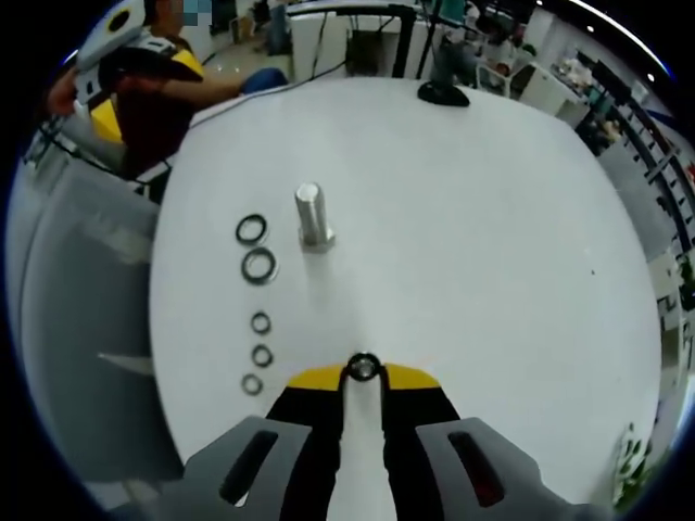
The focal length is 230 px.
the point at (230, 292) observed depth:
18 centimeters
closer to viewer the point at (193, 358) vs the point at (427, 124):
the point at (193, 358)
the point at (489, 275) distance from viewpoint:
20 centimeters
distance the point at (427, 124) to the point at (383, 299):
28 centimeters
the point at (383, 299) camera distance:
19 centimeters
the point at (374, 352) range from camera:
17 centimeters
